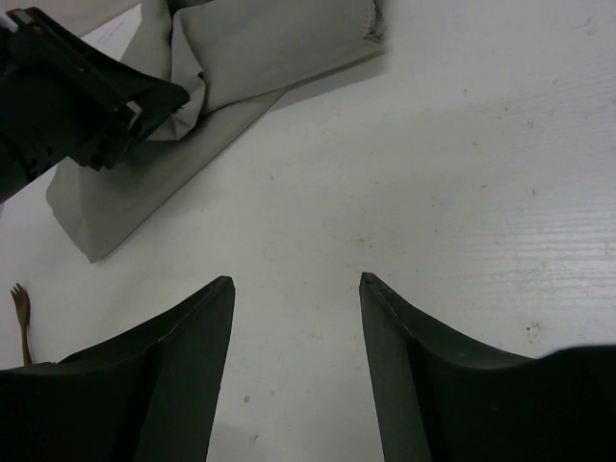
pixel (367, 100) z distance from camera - 28.8 cm
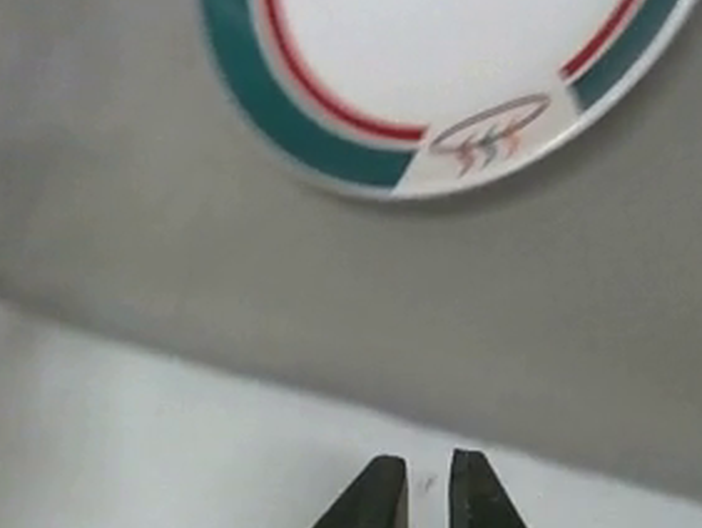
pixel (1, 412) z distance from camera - 44.5 cm
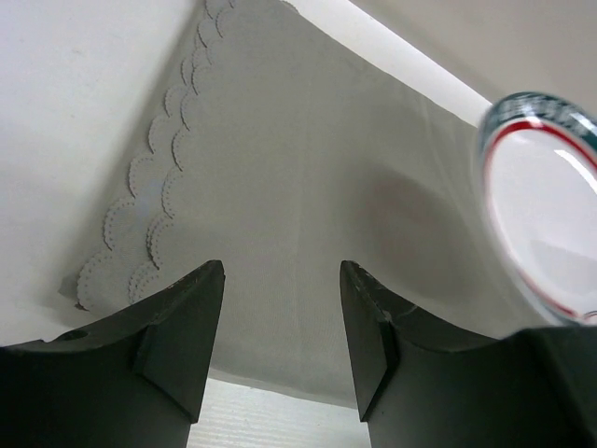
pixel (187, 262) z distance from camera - 21.9 cm
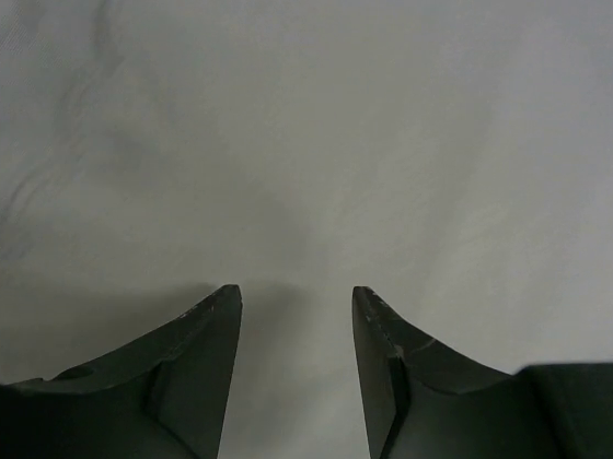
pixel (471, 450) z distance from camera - 4.9 cm
